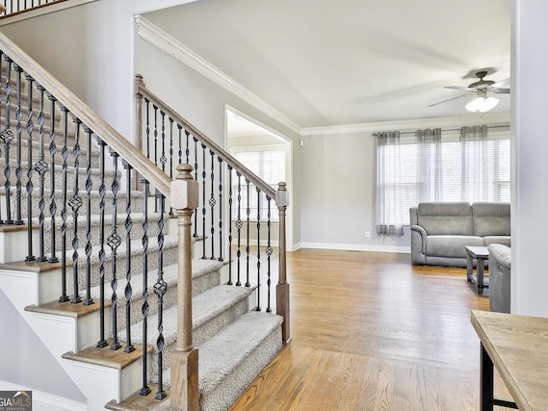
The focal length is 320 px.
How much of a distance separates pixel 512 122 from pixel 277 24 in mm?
2066

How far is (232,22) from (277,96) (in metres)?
2.04

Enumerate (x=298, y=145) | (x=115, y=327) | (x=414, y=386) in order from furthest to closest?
1. (x=298, y=145)
2. (x=414, y=386)
3. (x=115, y=327)

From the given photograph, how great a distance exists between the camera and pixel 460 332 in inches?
103

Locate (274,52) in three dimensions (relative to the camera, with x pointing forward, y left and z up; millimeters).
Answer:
(3449, -11, 1627)

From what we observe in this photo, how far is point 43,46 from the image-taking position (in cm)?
317

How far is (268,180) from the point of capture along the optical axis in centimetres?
748

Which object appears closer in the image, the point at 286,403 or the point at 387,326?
the point at 286,403

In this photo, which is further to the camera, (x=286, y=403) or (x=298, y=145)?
(x=298, y=145)

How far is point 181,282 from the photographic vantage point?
54.2 inches

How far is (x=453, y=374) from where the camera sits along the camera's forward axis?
1.99 m

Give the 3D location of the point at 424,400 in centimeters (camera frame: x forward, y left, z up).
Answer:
(174, -81, -106)

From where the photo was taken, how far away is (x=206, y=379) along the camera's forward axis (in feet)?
5.17

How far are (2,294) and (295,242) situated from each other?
548cm

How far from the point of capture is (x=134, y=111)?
9.18ft

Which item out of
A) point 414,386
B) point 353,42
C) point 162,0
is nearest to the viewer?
point 414,386

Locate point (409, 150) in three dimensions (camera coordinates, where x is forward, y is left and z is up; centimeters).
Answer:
(636, -268, 108)

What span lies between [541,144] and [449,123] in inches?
194

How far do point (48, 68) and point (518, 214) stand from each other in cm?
403

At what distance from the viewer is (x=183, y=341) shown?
139 centimetres

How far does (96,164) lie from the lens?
295cm

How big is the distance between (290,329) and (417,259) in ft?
11.2

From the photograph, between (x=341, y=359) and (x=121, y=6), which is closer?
(x=341, y=359)
